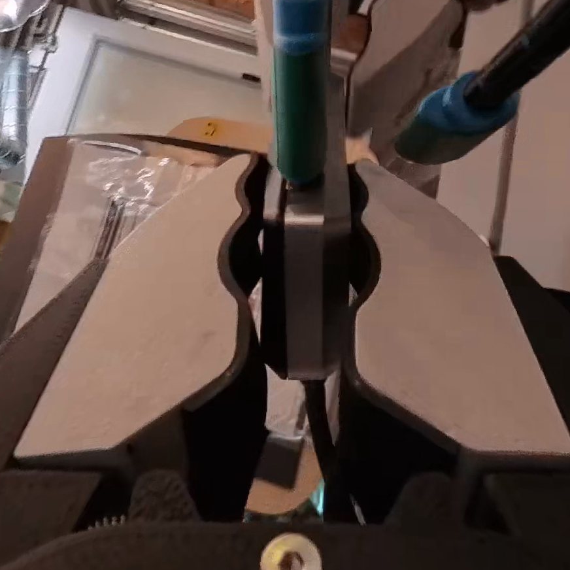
the dark grey switch at <302, 280> observed depth (cm) = 10
lens-to-spot at <17, 255> distance (cm) = 56
depth diff the spot at <136, 86> - the spot at <189, 564> (cm) = 410
